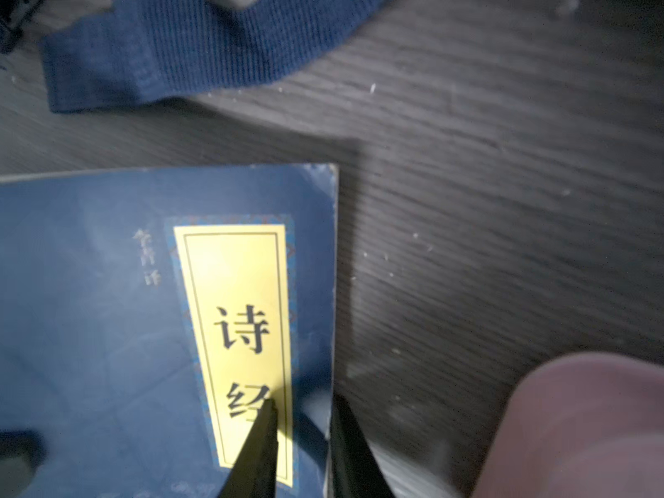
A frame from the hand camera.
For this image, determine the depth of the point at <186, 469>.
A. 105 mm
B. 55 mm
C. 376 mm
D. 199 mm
A
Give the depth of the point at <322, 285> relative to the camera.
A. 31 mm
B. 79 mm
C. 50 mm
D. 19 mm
B
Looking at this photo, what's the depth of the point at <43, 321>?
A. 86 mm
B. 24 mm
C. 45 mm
A
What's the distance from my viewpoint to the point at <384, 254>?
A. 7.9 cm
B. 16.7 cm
A
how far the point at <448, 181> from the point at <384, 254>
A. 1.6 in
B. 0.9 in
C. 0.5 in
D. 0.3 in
B
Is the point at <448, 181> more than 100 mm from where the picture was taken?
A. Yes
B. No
B
